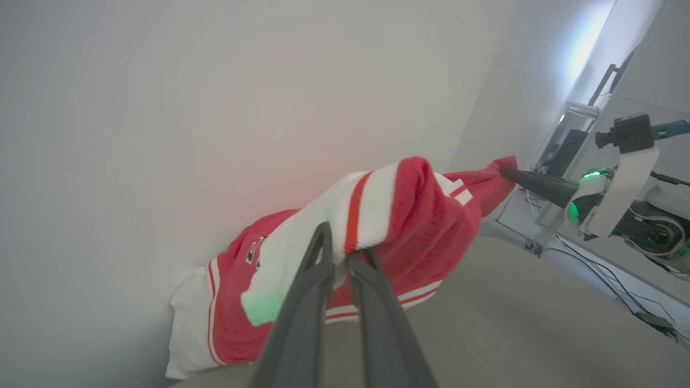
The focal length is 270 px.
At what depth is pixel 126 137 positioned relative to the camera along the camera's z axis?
20.4 centimetres

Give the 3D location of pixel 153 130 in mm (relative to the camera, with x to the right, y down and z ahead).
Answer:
(-156, -45, 212)

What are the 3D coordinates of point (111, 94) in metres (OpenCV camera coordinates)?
(-0.171, -0.066, 0.187)

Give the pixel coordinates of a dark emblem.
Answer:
(254,249)

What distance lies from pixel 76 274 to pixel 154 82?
0.194 m

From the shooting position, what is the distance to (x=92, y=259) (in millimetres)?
233

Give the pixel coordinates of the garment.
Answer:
(426, 216)

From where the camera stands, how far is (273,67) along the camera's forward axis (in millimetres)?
246

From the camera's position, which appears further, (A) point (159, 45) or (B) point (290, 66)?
(B) point (290, 66)

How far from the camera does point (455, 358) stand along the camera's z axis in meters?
0.316

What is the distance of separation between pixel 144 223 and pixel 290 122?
0.565 feet

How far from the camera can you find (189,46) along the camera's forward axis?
0.657 feet

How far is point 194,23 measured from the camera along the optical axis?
0.650ft

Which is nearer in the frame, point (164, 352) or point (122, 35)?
point (122, 35)

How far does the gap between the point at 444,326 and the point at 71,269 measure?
0.421 meters

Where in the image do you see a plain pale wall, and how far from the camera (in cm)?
(216, 108), 23.1 cm

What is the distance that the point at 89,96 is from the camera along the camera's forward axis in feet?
0.591

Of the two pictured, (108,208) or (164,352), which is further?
(164,352)

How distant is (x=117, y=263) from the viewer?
24.7 centimetres

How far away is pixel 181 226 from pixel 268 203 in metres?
0.090
